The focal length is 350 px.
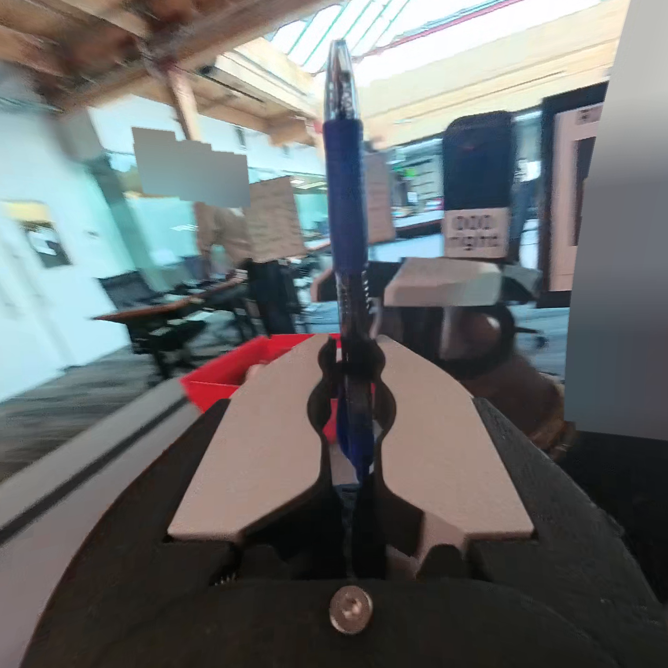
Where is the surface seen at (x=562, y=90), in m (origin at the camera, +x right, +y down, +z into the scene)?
(3.101, -3.242, 4.911)

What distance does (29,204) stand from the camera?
4669 millimetres

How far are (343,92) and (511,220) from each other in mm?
158

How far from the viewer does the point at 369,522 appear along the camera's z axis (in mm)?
205

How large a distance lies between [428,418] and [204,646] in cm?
6.1

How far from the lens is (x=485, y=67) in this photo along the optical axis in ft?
16.538

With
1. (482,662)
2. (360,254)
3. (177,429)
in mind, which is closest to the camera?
(482,662)

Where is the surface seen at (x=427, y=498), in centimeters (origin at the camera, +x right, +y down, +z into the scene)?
(1.8, 3.2, 6.5)

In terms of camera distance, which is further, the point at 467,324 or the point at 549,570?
the point at 467,324

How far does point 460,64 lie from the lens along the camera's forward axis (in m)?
5.121

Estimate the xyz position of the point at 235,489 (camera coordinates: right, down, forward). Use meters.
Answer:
(-0.019, 0.031, 0.069)

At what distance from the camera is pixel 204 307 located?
109.06 inches

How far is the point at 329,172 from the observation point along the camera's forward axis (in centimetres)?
10.6

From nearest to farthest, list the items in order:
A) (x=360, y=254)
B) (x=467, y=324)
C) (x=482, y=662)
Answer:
1. (x=482, y=662)
2. (x=360, y=254)
3. (x=467, y=324)

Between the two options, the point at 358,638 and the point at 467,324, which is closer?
the point at 358,638

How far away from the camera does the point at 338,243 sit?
0.363 ft

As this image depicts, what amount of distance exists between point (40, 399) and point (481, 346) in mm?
4755

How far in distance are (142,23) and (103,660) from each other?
557.1 centimetres

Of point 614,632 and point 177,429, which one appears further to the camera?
point 177,429

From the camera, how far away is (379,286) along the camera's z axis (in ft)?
0.498

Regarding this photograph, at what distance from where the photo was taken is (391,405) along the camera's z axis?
0.092m

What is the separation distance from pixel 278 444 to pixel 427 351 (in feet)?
0.320

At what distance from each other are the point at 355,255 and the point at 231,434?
6.3 cm
